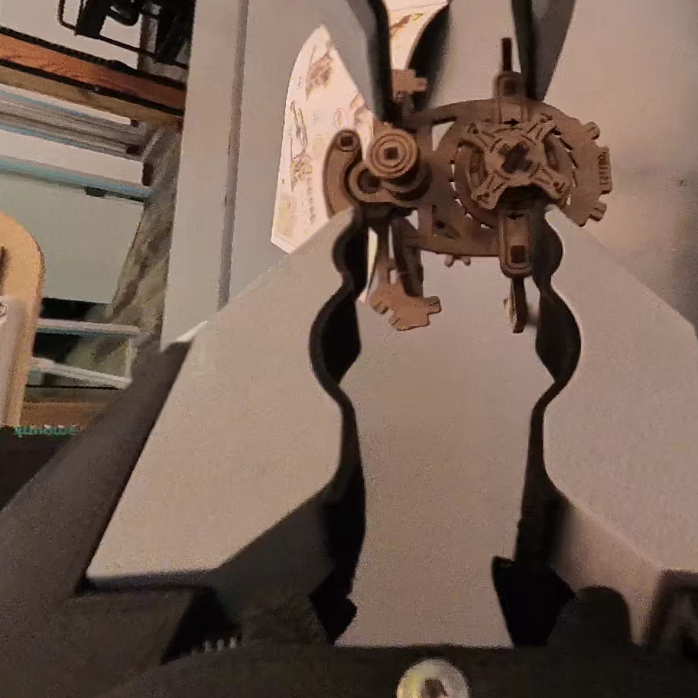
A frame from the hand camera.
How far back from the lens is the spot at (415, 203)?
It's about 14.9 cm away.

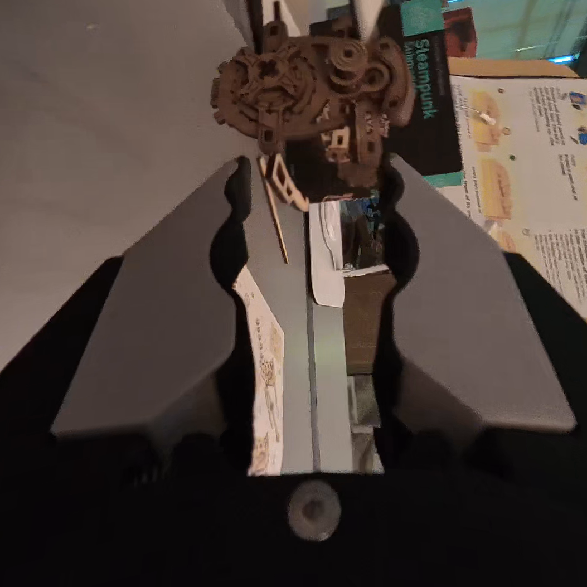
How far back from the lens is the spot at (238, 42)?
It's about 34.0 cm away.

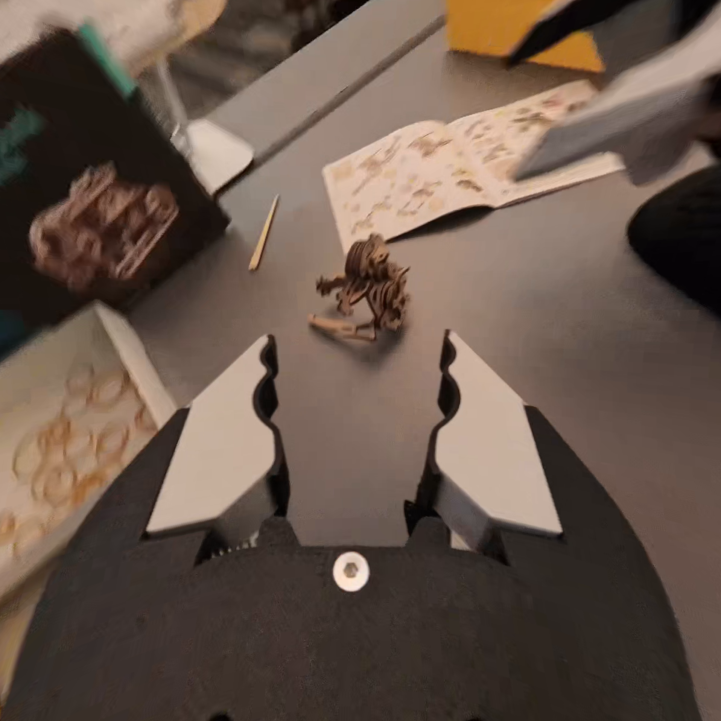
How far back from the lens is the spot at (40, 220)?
It's about 23.0 cm away.

